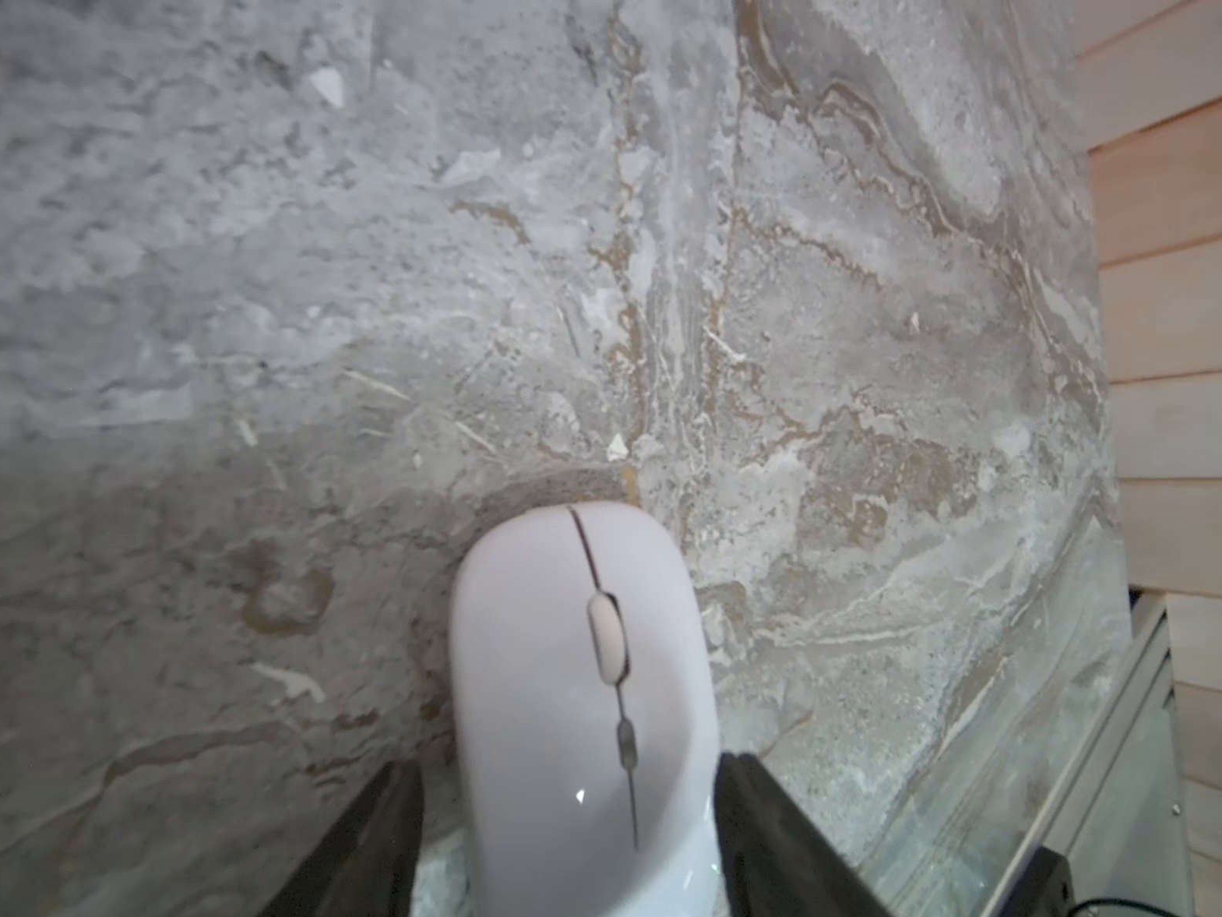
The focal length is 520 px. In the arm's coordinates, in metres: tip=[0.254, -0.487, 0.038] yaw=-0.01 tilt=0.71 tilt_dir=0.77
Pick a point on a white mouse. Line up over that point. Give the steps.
White mouse: at (579, 647)
Going straight down, the gripper lands at: (570, 775)
Gap right in the image ≈ 0.001 m
Gap up in the image ≈ 0.023 m
Image right, in the arm's axes = (cos(yaw), sin(yaw)) = (cos(-0.01), sin(-0.01)) = (1.000, -0.010)
Image up, in the arm's axes = (-sin(yaw), cos(yaw)) = (0.010, 1.000)
Move = gap right * image right + gap up * image up = 0.001 * (1.000, -0.010) + 0.023 * (0.010, 1.000) = (0.001, 0.023) m
Target = tip + move = (0.254, -0.487) + (0.001, 0.023) = (0.255, -0.464) m
Distance to move = sqrt(0.001^2 + 0.023^2) = 0.023 m
Lined up to begin with (within 0.02 m)? 0.023 >= 0.02, so no
